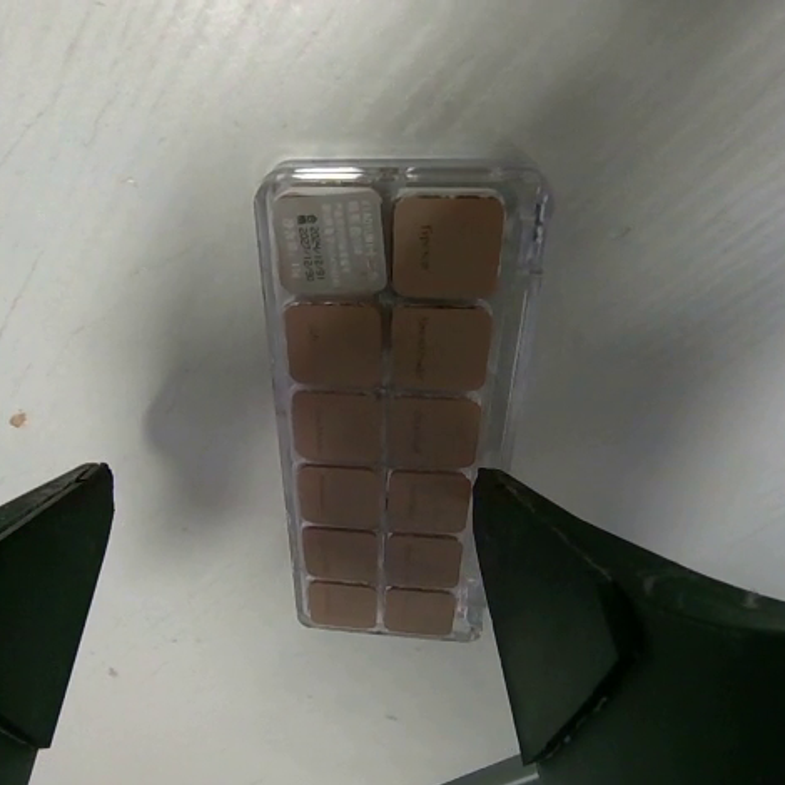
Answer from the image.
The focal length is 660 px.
Q: How far from the camera would you say the brown cap near column 446, row 238 is? Roughly is fine.
A: 11 cm
Q: Are you pointing at the brown cap near column 446, row 238 closely enough that the miss is under 3.2 cm?
A: nope
